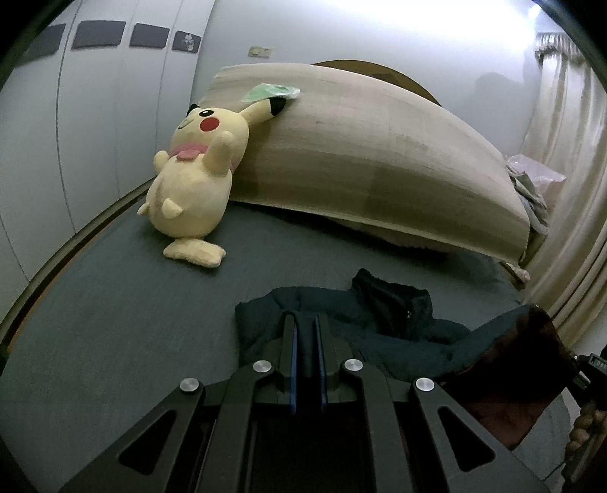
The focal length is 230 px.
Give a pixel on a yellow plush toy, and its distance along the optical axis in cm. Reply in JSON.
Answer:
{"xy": [197, 182], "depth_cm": 34.5}

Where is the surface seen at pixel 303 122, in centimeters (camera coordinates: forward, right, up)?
(45.2, 0.0, 30.0)

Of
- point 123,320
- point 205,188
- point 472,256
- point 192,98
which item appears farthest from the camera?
point 192,98

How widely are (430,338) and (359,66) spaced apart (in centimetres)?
155.2

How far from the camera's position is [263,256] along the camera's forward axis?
1.502 feet

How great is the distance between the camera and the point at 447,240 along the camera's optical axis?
0.544 meters

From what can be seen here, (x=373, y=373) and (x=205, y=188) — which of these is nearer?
(x=373, y=373)

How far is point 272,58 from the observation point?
1133 mm

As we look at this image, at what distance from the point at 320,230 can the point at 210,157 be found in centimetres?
32.9

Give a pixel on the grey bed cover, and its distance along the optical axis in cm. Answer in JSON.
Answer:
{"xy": [114, 322], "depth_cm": 25.1}

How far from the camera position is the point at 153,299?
1.008 ft

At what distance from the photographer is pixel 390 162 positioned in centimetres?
45.8

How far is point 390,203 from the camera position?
0.509 metres

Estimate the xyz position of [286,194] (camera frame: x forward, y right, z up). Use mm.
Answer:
(539, -39, 152)

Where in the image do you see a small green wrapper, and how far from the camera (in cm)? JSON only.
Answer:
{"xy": [271, 92], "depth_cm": 41.3}

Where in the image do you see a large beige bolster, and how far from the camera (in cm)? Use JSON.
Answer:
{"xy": [379, 159], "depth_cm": 45.8}

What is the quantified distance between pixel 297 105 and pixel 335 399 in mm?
562

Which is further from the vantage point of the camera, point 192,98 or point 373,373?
point 192,98

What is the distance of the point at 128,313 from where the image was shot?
0.893ft

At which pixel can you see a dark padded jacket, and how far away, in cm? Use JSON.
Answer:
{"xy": [383, 326], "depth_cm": 37.1}

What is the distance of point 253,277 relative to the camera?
408 mm

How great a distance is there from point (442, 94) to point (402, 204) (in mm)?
1381
